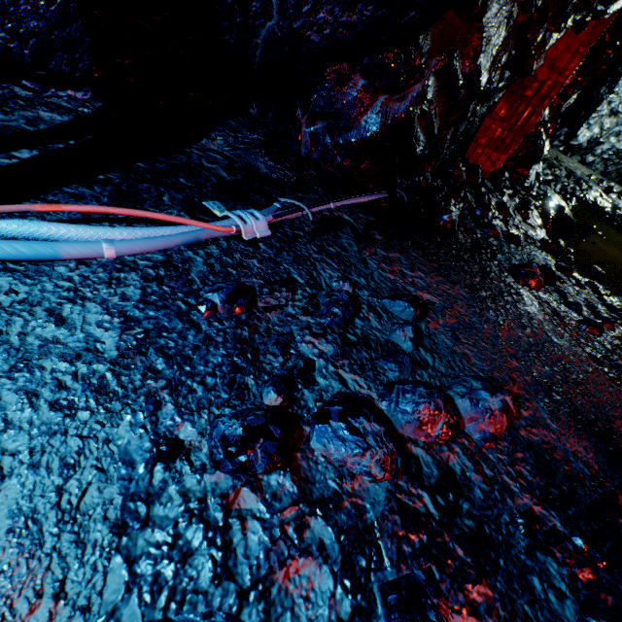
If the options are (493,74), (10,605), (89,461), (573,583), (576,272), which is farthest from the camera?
(576,272)

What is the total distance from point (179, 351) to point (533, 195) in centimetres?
554

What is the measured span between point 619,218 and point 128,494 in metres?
11.0

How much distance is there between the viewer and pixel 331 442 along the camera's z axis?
1.06 m

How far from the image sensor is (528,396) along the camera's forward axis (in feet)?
5.40

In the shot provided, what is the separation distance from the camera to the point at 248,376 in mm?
1159

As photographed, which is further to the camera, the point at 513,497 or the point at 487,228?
the point at 487,228

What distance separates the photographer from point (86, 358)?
1.00m

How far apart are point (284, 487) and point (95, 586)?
1.55ft

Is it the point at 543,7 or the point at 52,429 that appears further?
the point at 543,7

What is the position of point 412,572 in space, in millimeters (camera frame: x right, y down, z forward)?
(295, 762, 904)

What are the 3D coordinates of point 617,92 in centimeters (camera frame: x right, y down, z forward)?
(841, -599, 853)

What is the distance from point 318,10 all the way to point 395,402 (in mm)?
2113

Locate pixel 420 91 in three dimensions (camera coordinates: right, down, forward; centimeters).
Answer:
(81, -163, 231)

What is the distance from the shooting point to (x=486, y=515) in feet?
3.63

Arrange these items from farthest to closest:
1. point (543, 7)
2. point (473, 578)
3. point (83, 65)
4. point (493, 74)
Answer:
1. point (493, 74)
2. point (543, 7)
3. point (83, 65)
4. point (473, 578)

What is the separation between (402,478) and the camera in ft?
3.58

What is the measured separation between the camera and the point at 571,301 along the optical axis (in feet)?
8.70

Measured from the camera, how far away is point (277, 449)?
934 millimetres

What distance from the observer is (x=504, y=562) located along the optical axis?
102cm

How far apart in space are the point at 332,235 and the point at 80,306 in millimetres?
1481

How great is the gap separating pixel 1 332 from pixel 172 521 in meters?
0.78

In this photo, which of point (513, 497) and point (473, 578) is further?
point (513, 497)
